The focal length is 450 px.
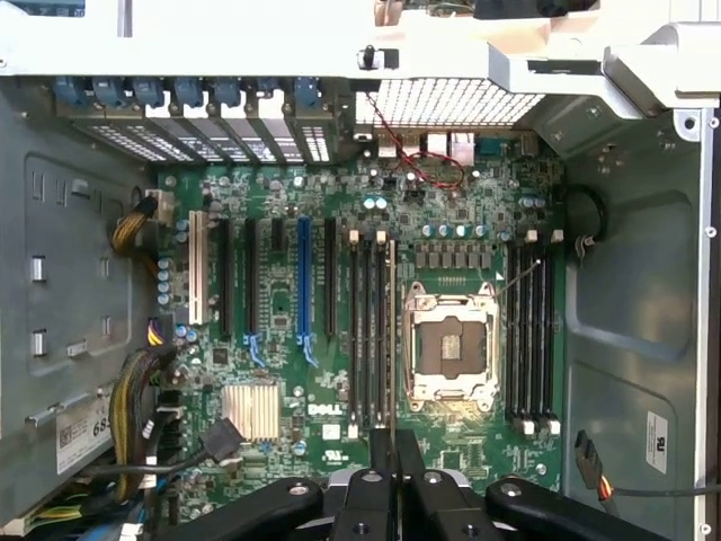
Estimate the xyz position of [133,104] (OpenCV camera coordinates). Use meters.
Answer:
(-0.123, -0.093, 0.240)

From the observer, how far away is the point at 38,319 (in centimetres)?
23.0

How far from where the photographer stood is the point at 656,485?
0.804 ft

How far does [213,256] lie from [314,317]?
0.308 ft

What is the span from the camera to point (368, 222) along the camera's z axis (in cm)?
35.5

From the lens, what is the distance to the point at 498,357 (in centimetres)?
35.7

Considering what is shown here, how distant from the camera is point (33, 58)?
0.649 feet

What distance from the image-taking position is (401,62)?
0.20 meters

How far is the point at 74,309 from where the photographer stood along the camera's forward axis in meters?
0.26

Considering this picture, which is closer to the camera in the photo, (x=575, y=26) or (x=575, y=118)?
(x=575, y=118)

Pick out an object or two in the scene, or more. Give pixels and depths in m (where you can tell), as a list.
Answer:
- ram (391, 337)
- socket (452, 344): 0.356 m

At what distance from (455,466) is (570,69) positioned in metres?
0.29

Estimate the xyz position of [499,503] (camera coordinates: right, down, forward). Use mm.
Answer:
(28, 46, 88)

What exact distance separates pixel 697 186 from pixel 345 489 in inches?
8.47

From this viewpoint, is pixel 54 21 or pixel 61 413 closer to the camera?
pixel 61 413

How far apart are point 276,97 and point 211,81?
0.04 metres

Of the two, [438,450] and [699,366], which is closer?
[699,366]

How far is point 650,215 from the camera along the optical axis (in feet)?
0.82
